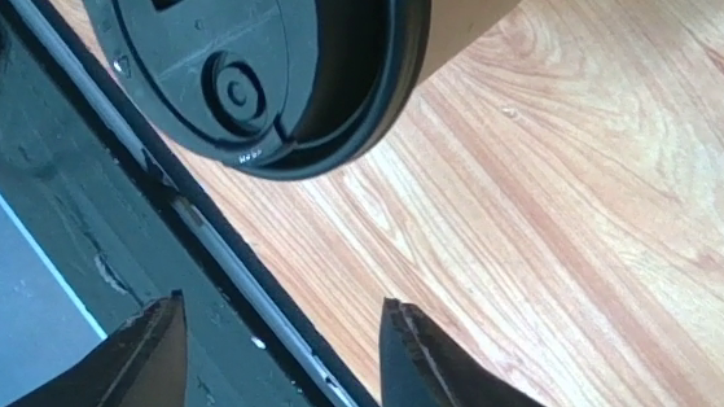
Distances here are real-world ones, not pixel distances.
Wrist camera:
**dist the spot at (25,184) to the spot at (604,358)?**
33.8cm

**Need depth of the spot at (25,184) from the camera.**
46.5cm

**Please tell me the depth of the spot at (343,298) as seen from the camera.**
34.0cm

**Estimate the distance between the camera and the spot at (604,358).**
27.2cm

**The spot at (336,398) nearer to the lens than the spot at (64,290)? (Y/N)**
Y

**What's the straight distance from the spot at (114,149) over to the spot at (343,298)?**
14.7cm

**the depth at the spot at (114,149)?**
40.4cm

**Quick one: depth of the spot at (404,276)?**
31.2cm

